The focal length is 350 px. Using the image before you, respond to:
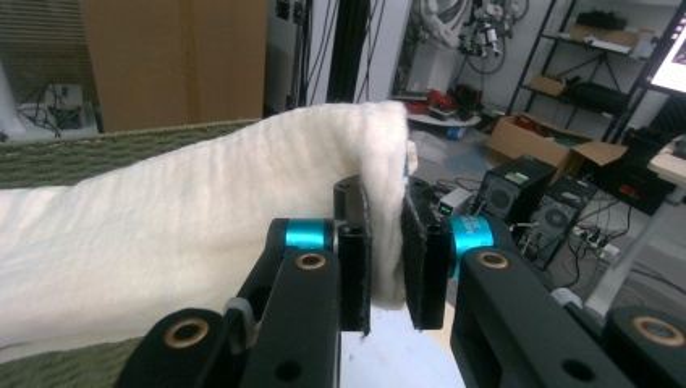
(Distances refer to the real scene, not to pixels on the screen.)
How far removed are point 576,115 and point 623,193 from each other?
2.535ft

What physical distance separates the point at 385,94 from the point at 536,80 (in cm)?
121.4

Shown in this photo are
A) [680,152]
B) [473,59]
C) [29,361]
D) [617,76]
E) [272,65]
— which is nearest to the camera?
[29,361]

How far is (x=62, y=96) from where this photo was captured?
1.776m

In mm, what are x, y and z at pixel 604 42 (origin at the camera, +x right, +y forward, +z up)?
(1664, 2207, 964)

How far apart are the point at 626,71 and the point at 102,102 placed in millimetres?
3173

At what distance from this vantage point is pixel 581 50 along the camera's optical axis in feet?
8.604

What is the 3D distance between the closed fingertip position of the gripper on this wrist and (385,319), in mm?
315

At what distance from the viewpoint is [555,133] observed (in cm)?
239.7

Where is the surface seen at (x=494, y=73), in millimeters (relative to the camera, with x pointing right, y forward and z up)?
(1360, 3114, 1082)

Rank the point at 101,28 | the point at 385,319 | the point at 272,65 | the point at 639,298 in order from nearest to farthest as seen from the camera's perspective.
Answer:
the point at 385,319
the point at 101,28
the point at 639,298
the point at 272,65

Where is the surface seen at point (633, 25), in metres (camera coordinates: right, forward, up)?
(1.918, 2.294, 1.117)

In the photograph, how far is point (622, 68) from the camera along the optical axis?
242.5 centimetres

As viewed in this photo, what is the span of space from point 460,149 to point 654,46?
48.20 inches

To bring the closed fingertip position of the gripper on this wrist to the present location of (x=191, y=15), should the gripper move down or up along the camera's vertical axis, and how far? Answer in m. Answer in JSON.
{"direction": "up", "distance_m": 0.773}

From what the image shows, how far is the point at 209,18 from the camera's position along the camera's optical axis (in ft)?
5.013

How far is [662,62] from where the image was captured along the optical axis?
1.175 metres

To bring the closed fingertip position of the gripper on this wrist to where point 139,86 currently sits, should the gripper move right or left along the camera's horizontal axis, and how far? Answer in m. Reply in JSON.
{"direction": "left", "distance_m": 0.899}

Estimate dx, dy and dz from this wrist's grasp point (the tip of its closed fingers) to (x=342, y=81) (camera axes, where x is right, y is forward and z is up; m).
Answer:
(-0.007, 1.192, 0.429)

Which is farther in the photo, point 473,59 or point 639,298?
point 473,59

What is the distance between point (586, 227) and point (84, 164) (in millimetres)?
2157

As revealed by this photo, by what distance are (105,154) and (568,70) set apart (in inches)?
127.00

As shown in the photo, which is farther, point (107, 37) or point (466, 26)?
point (466, 26)

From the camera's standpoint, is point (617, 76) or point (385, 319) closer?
point (385, 319)

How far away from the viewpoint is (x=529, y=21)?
279.3 cm

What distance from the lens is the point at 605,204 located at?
7.237ft

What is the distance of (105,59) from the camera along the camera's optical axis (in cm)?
143.6
